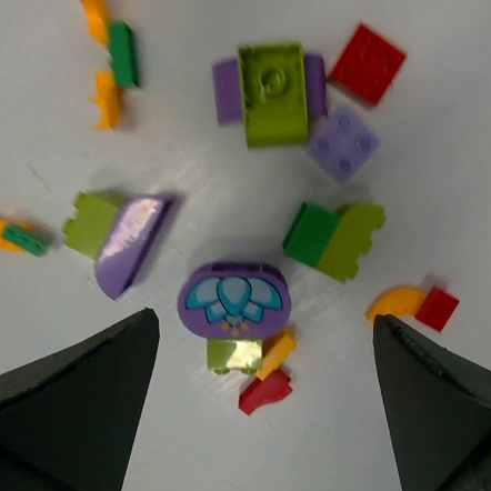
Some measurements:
Physically speaking, which is wider, the small green brick at 311,232 or the purple rounded brick at 230,300?
(1) the purple rounded brick
(2) the small green brick
1
Toward the purple rounded brick at 230,300: must the small green brick at 311,232 shift left or right in the frame?
(1) left
(2) right
1
